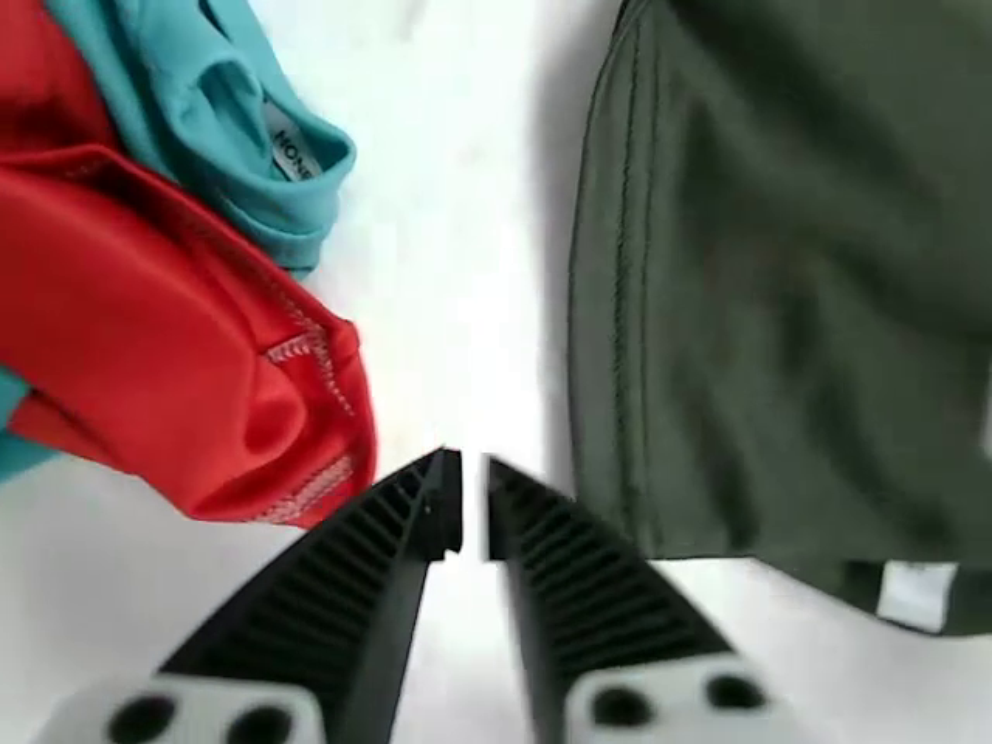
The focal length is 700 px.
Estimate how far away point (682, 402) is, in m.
0.18
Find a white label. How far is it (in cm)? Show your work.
Position in the image: (915, 588)
Endpoints: (882, 585), (947, 599)
Size in pixels = sqrt((947 - 882)^2 + (599 - 585)^2) = 66 px
Real size ≈ 1.9 cm
Depth = focal length * real size / size in pixels = 700 * 1.9 / 66 = 20.2 cm
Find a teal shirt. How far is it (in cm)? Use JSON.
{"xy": [205, 107], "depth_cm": 13.9}
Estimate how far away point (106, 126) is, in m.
0.14
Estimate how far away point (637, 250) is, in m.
0.17
